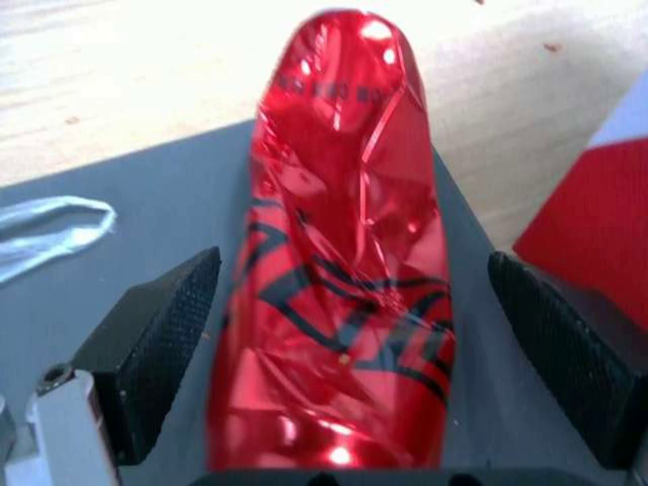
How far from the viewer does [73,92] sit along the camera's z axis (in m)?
0.177

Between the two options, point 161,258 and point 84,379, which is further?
point 161,258

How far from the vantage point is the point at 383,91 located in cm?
11.4

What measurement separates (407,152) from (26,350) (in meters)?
0.143

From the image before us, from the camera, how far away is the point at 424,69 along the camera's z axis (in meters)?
0.205

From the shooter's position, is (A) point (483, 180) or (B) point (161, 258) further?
(A) point (483, 180)

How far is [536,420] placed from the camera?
115 millimetres

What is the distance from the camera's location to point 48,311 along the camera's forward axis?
4.78 inches

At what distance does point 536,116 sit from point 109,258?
231mm

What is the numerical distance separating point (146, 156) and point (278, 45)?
9.9cm

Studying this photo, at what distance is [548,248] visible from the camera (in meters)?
0.128

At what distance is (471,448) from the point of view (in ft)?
0.362

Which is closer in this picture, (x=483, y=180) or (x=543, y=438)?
(x=543, y=438)

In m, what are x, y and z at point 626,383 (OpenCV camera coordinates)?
(0.063, 0.021, 0.068)

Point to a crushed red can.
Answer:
(344, 202)

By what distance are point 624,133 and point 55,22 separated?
0.293m

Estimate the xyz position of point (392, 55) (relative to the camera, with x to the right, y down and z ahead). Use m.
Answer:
(0.024, -0.052, 0.117)

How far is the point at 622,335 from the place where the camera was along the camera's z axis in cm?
7.6
